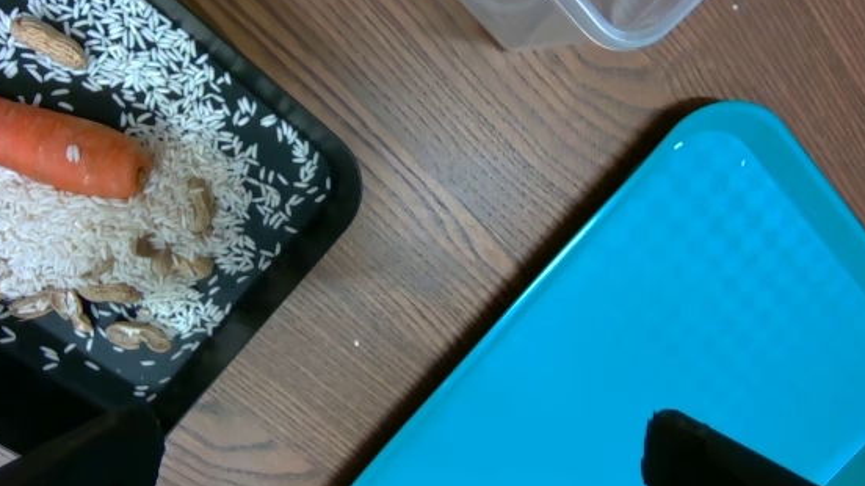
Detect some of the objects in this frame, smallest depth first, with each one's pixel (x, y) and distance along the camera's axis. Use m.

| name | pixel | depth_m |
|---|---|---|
| peanut | [35, 33] | 0.207 |
| peanut | [116, 293] | 0.229 |

